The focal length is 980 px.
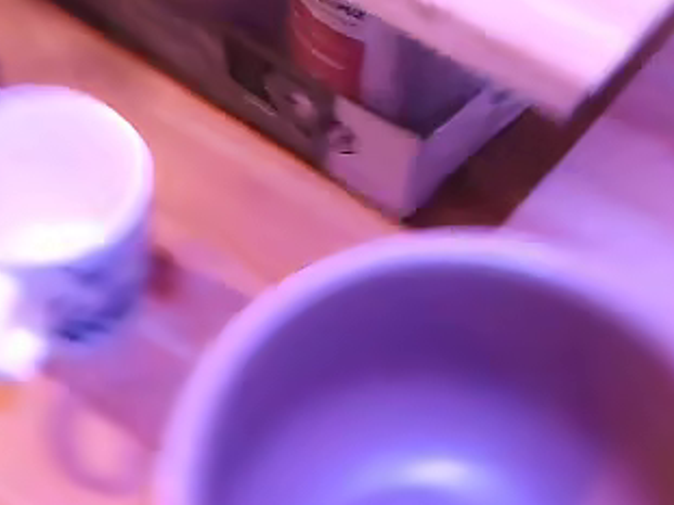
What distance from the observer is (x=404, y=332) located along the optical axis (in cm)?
35.4

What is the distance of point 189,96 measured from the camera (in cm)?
54.1

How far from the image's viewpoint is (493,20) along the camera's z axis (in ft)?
1.178

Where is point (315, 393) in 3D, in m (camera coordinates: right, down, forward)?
(-0.008, 0.052, 0.360)

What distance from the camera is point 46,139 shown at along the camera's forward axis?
1.315 feet

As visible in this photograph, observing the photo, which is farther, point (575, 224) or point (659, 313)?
point (575, 224)

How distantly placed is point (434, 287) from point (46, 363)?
0.185m

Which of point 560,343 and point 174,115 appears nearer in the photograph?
point 560,343

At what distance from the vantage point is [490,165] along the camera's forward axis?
1.688 ft

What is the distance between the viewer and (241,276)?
1.518ft

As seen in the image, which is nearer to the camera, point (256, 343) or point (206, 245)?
point (256, 343)

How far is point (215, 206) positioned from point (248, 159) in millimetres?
37

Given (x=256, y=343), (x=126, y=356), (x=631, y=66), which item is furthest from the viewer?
(x=631, y=66)

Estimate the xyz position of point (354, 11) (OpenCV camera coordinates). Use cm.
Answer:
(0.7, -9.9, 42.3)

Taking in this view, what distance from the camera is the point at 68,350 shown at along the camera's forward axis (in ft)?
1.367

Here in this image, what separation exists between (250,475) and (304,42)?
21.0cm

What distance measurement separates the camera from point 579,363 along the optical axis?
34.1 centimetres

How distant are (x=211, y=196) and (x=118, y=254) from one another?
0.413 ft

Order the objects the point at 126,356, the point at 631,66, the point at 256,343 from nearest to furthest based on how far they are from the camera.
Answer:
the point at 256,343 → the point at 126,356 → the point at 631,66

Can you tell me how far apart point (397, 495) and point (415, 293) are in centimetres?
9.7

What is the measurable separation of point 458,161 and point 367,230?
0.056 metres

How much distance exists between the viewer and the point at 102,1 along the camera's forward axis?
549 mm

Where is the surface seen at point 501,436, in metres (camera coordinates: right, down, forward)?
(0.064, 0.072, 0.384)
